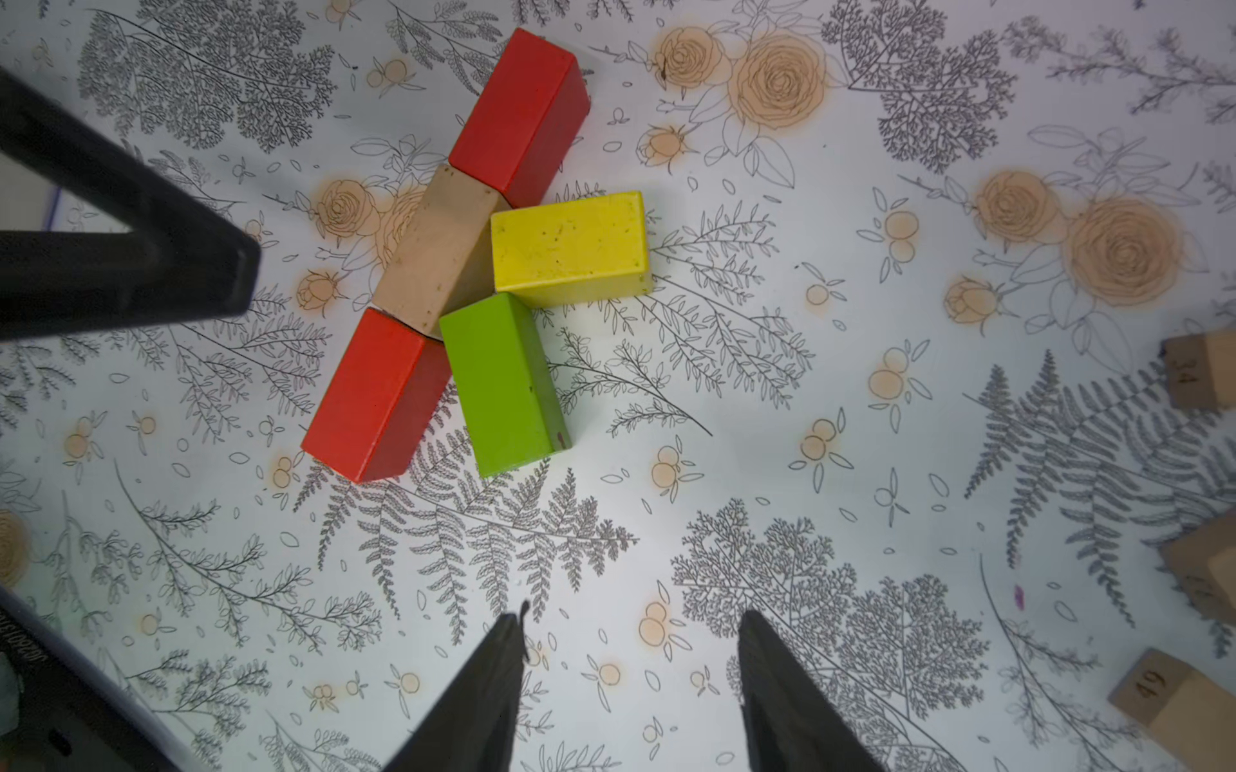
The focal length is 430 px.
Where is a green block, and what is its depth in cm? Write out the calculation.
Position in the image: (501, 383)
Edge pixels: (478, 302), (527, 463)
Size in the image = √((527 - 478)² + (463 - 302)²) = 168 px
Actual size ≈ 6.1 cm
Depth = focal length × actual size / size in the image = 430 × 6.1 / 168 = 15.6 cm
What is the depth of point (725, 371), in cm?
18.3
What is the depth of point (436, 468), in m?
0.196
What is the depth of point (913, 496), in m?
0.170
